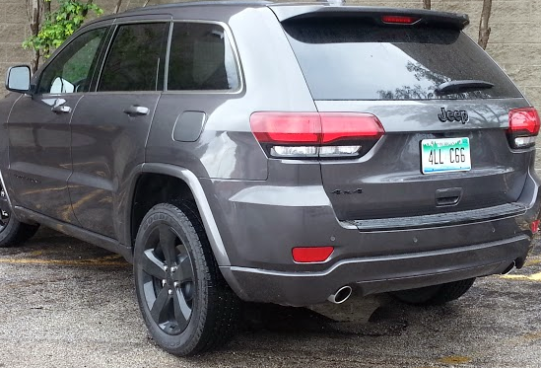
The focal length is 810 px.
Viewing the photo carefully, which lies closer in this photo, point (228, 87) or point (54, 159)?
point (228, 87)

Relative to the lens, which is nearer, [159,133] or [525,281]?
[159,133]

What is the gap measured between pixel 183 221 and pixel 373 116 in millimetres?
1069

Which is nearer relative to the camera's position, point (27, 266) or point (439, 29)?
point (439, 29)

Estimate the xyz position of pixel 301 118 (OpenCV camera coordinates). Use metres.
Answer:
(0.13, -0.28, 3.54)

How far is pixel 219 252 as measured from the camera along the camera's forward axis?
12.3 ft

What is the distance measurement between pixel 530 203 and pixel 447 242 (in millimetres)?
654

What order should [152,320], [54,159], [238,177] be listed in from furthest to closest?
[54,159], [152,320], [238,177]

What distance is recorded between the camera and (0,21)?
9.37m

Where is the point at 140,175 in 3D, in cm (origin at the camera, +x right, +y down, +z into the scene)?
(-70, -5, 432)

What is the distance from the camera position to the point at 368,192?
11.9 ft

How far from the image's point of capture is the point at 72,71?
5333 millimetres

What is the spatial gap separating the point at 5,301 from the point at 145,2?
15.9ft

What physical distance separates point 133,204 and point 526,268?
3.26 meters

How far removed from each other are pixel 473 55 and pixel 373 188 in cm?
120

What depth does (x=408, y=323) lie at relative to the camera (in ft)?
15.8

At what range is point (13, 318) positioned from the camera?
15.7 ft

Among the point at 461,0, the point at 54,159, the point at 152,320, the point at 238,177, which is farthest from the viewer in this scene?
the point at 461,0

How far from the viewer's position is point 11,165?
5.83 metres

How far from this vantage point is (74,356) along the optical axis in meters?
4.16

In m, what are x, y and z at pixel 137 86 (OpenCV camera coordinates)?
(-0.76, -0.56, 4.60)

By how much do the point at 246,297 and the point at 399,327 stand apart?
4.41ft

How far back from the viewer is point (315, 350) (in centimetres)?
430
